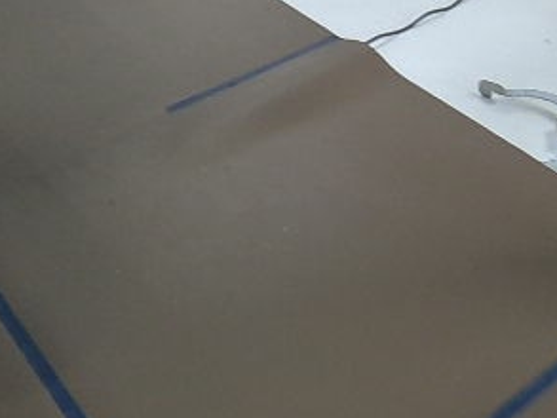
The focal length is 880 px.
> Guess how far the point at (377, 12) is from the lens.
about 1091 mm
> Please determine how far apart the point at (48, 105) and the point at (268, 57) are.
about 205 mm
> How long would a straight line from the point at (88, 360) to the point at (179, 335) be?
about 59 mm
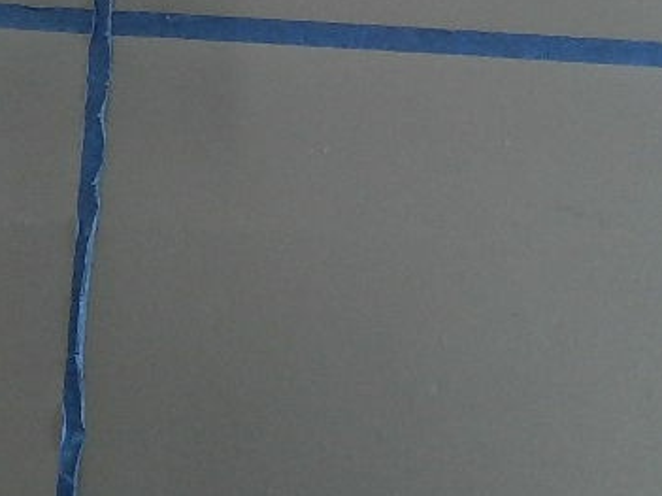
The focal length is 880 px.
> Guess how far the point at (447, 332) is from the lens.
about 347 mm
> Please determine how far apart the point at (546, 248) and the point at (385, 125) are.
about 79 mm
> How long would a straight line from the point at (380, 29) to the point at (547, 323) be?
about 133 mm
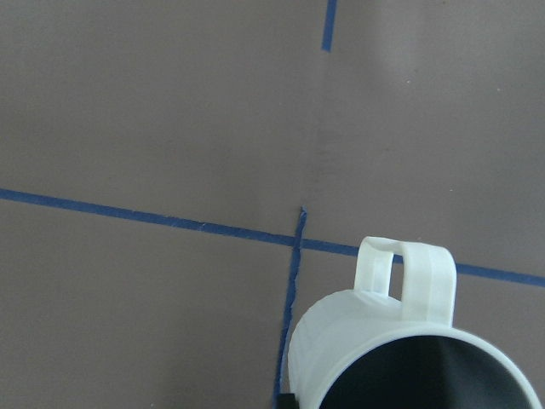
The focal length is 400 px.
> Guess how far the point at (513, 359) is from the lens.
about 388 mm
> Please determine how far apart the point at (379, 98) and the point at (473, 365) are.
about 310 mm
> How long would a straight line from the point at (164, 157) to the point at (215, 197) be?
about 66 mm
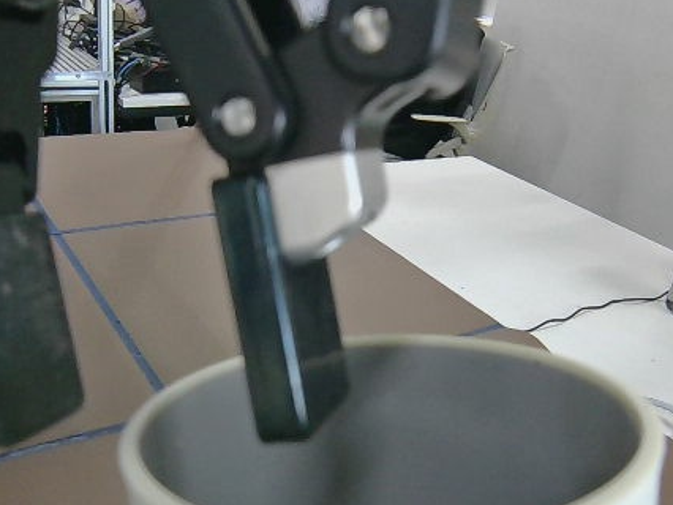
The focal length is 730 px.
> Guess how far the point at (65, 398) is from the lens.
about 190 mm
> Please determine how far apart the point at (48, 289) and the point at (255, 480) are.
about 75 mm
> How long would a straight line from the point at (315, 400) to the point at (67, 212) be?
about 923 mm
